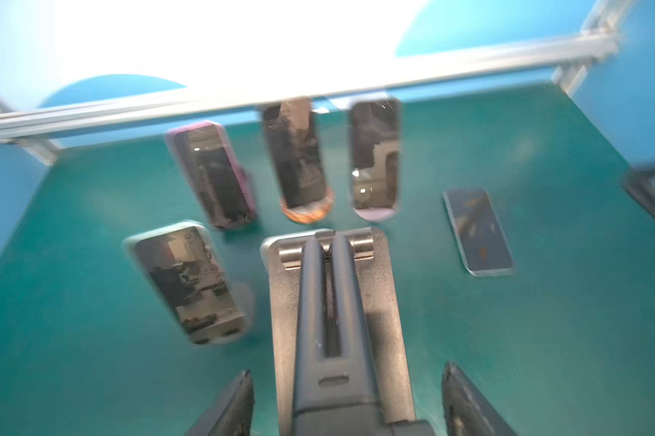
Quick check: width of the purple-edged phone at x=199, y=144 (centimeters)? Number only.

7.3

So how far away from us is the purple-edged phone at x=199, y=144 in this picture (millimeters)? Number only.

349

